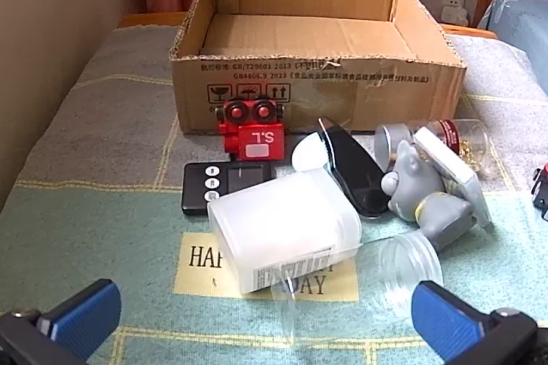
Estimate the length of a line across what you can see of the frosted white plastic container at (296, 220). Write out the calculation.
Actual size ~ 6.5 cm
Edges: (270, 180), (302, 274)
Apparent size = sqrt((302 - 270)**2 + (274 - 180)**2) = 99 px
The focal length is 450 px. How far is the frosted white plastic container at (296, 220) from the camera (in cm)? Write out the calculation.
Depth = focal length * actual size / apparent size = 450 * 6.5 / 99 = 29.5 cm
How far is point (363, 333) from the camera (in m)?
0.261
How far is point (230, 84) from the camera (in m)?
0.362
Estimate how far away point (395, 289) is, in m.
0.285
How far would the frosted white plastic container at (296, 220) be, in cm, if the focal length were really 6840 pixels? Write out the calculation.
Depth = focal length * actual size / apparent size = 6840 * 6.5 / 99 = 449.1 cm
